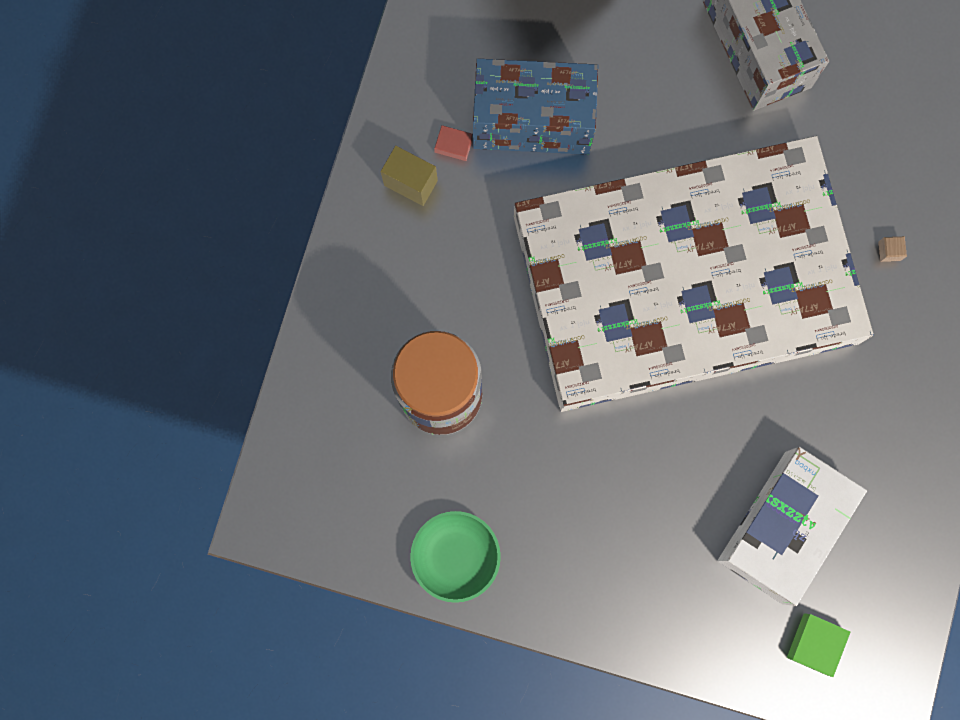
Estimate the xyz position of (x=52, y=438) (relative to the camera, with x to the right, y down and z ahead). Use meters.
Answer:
(-0.649, 0.119, 1.917)

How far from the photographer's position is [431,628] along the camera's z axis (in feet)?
6.13

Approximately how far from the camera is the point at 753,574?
119.8 centimetres

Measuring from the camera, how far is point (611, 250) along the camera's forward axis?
125.7cm

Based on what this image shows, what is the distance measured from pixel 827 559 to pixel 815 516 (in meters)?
0.08

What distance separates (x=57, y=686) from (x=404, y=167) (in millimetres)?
1044

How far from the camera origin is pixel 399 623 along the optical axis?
186.9 cm

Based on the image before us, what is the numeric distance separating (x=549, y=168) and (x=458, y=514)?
375 millimetres

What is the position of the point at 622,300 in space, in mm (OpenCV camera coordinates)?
(141, -59, 1249)

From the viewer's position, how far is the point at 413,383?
44.83 inches

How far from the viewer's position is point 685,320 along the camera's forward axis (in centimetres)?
124.5

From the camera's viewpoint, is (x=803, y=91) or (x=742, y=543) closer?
(x=742, y=543)

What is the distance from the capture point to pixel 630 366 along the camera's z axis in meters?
1.24

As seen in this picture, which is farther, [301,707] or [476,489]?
[301,707]

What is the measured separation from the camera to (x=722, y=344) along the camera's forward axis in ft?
4.07

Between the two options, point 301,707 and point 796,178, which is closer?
point 796,178

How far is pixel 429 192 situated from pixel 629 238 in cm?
21.6

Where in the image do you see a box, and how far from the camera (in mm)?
(535, 106), 1254 mm
